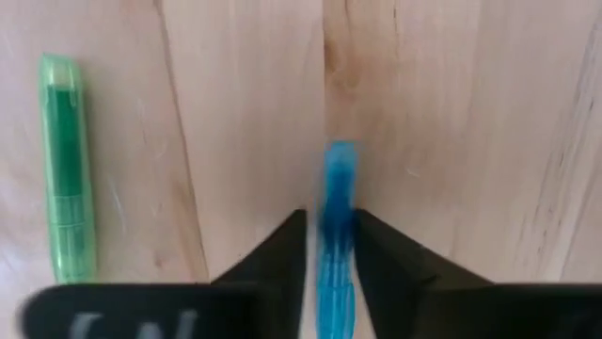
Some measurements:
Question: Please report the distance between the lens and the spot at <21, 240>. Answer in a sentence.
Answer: The range from the camera to the spot at <21, 240> is 110 millimeters.

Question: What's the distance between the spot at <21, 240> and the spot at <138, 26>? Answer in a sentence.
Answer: Taking depth into account, the spot at <21, 240> and the spot at <138, 26> are 89 millimeters apart.

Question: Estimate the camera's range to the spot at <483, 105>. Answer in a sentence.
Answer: Relative to the camera, the spot at <483, 105> sits at a depth of 98 millimeters.

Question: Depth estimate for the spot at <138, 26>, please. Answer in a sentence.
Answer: The spot at <138, 26> is at a depth of 88 millimeters.

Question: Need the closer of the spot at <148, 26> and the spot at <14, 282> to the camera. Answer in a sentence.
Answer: Looking at the spot at <148, 26> and the spot at <14, 282>, what sits nearer the lens is the spot at <148, 26>.

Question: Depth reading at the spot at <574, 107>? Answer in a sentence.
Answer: Along the camera's viewing axis, the spot at <574, 107> is 99 millimeters out.

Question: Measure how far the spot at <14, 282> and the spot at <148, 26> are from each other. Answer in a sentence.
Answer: The 3D distance between the spot at <14, 282> and the spot at <148, 26> comes to 110 millimeters.

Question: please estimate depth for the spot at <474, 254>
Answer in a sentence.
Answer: The spot at <474, 254> lies at roughly 115 millimeters from the camera.

